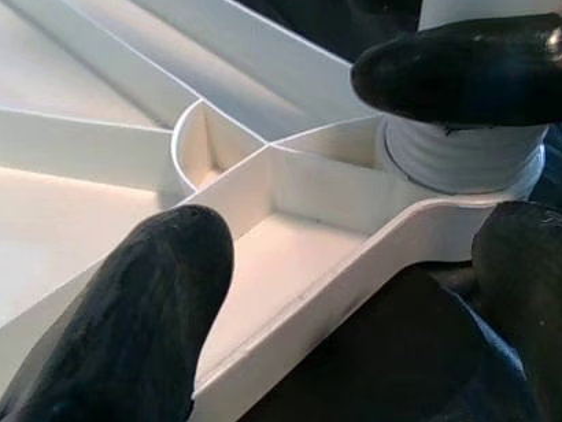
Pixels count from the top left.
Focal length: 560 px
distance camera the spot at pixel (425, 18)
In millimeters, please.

It's roughly 142 millimeters from the lens.

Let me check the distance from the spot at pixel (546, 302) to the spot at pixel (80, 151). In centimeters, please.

Somewhere around 16.5 centimeters.

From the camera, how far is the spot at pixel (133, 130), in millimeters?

Close to 188 millimeters.

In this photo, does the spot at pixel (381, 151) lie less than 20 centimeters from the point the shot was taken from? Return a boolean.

True

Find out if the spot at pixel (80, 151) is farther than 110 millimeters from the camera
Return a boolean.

True

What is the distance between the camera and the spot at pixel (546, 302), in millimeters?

The spot at pixel (546, 302) sits about 76 millimeters away.

